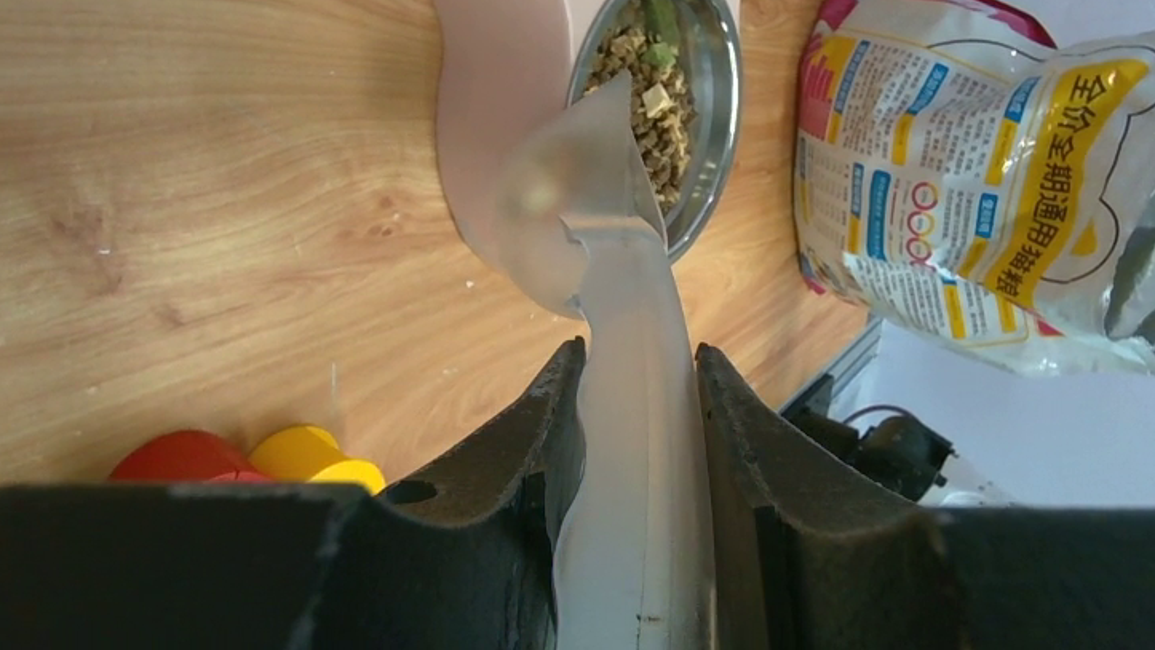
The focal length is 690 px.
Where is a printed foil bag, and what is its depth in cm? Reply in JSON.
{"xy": [1016, 210], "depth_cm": 40.3}
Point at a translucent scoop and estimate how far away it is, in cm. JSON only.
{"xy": [583, 233], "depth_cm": 16.1}
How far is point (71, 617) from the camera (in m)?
0.030
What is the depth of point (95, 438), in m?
0.196
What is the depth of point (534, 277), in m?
0.171
